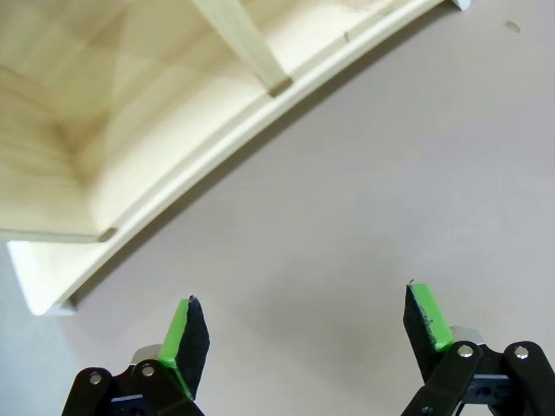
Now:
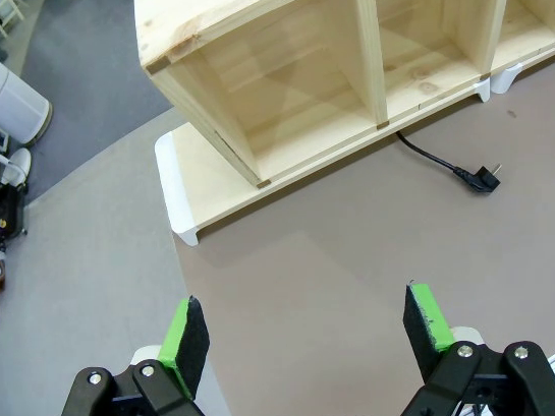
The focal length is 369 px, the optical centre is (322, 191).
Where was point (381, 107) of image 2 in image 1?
[260, 61]
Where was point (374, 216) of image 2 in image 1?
[298, 248]
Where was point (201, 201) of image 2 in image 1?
[48, 265]
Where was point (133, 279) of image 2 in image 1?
hidden
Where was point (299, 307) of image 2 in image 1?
[217, 399]
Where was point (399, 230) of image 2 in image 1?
[345, 268]
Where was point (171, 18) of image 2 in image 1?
out of view
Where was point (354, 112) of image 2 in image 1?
[225, 72]
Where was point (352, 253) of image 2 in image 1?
[274, 316]
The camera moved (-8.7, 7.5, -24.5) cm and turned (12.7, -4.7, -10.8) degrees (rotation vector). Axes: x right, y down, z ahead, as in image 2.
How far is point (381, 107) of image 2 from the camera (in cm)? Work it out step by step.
In image 1: (260, 61)
Lens distortion: too large to triangulate
Estimated depth ≈ 48.0 cm
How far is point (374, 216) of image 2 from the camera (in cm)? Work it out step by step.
In image 1: (298, 248)
Lens distortion: small
Without the rotation = (298, 248) rotated by (-12.7, 4.7, 10.8) degrees = (309, 332)
Disparity in y = 332 − 216 = 116 px
Pixels from centre = 332 − 191 = 141 px
Depth = (focal length × move down − pixels from centre × move ahead) ÷ disparity = (369 × 7.5 − 141 × (-24.5)) ÷ 116 = (2767.5 − (-3454.5)) ÷ 116 = 6222 ÷ 116 = 53.6 cm
